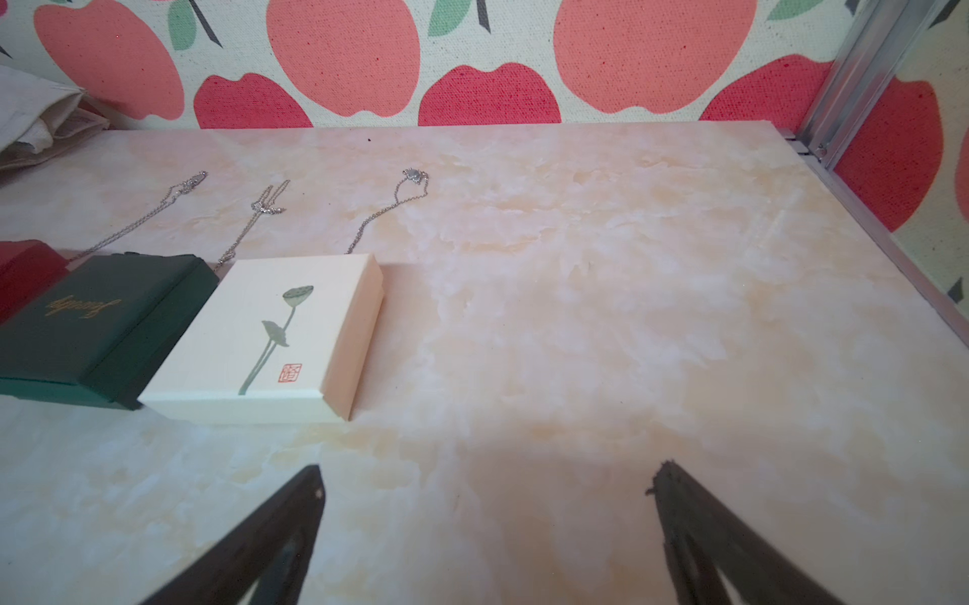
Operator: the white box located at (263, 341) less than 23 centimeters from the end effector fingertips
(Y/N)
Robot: Y
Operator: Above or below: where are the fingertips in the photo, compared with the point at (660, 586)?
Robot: above
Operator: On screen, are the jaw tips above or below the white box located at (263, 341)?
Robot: below
